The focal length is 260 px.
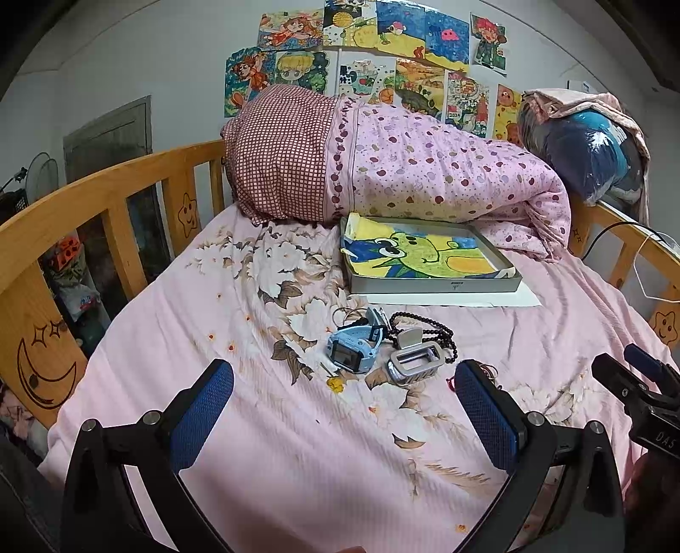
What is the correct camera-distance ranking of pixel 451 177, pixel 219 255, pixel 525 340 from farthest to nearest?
1. pixel 451 177
2. pixel 219 255
3. pixel 525 340

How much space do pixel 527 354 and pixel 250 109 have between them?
0.814 meters

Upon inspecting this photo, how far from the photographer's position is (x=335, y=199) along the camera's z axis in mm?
549

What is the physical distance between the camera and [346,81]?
935mm

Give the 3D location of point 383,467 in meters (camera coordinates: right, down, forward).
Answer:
(0.037, 0.157, 0.186)

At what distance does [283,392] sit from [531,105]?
1.064 m

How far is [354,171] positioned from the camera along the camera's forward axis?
52.2cm

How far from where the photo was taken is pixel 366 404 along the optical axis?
0.807 feet

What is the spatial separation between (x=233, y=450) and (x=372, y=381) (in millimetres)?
163

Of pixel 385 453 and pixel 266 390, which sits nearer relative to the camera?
pixel 385 453

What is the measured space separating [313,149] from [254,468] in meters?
0.584

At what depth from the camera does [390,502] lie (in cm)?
15.7

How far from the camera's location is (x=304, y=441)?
205mm

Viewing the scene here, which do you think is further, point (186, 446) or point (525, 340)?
point (525, 340)

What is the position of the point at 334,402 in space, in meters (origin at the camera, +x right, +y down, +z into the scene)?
(-0.007, 0.116, 0.245)

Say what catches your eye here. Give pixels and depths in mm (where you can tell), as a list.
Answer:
- shallow grey box [433,286]: 415 mm
- blue watch [352,346]: 277 mm
- black bead necklace [431,334]
- rolled pink dotted quilt [404,169]: 510 mm

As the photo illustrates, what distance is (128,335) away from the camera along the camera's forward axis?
0.811 feet

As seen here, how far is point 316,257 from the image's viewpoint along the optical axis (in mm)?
491
